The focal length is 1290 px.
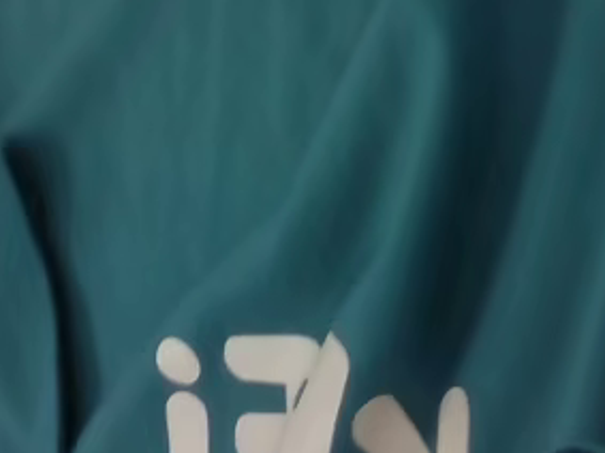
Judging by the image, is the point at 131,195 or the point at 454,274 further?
the point at 131,195

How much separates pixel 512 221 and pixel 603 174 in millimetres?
24

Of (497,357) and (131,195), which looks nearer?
(497,357)

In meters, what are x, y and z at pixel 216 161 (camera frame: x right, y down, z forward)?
(-0.022, -0.017, 0.339)

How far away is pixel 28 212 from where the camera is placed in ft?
1.33

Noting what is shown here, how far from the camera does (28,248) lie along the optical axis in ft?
1.30

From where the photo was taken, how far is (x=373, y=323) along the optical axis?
0.910 ft

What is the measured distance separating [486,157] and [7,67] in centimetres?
21.3

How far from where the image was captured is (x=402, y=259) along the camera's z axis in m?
0.27

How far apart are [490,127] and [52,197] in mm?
179

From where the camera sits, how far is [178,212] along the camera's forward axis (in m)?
0.35

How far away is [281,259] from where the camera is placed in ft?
1.00

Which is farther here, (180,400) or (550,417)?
(180,400)

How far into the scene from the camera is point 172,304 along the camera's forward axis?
35.1 centimetres

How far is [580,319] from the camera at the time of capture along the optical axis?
246mm

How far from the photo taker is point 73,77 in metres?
0.39

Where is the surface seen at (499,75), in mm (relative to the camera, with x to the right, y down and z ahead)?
(40, -30, 261)

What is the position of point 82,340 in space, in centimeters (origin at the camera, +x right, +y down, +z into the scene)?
(-6.5, 3.4, 38.3)

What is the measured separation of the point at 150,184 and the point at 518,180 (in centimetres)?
13.2

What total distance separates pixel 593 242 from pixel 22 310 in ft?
0.69

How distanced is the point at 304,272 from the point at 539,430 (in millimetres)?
71
